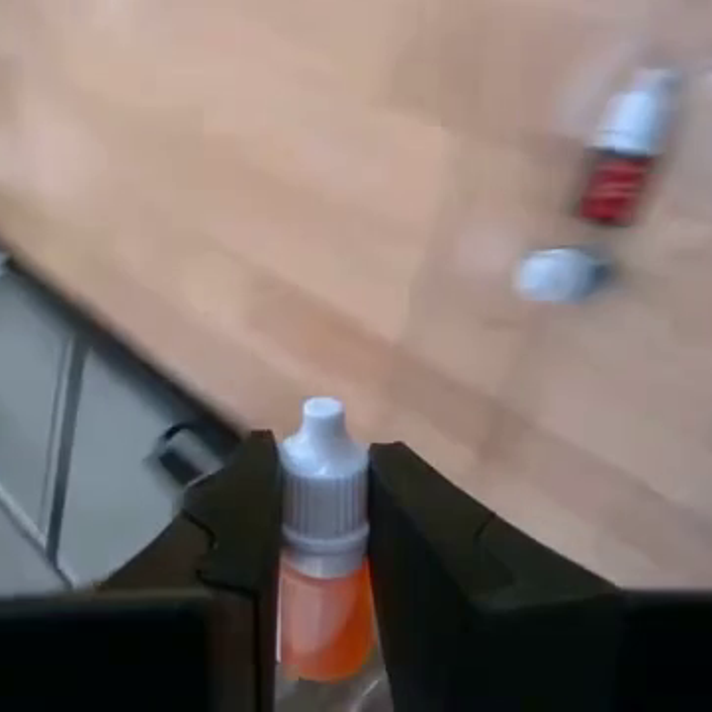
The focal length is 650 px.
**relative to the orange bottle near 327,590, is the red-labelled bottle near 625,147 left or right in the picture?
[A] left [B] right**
[B]

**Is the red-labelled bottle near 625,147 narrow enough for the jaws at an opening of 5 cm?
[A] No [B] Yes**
[B]

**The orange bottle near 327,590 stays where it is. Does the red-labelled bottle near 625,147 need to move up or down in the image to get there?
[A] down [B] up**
[A]

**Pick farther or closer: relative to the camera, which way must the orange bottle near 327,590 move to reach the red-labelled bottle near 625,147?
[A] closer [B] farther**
[B]

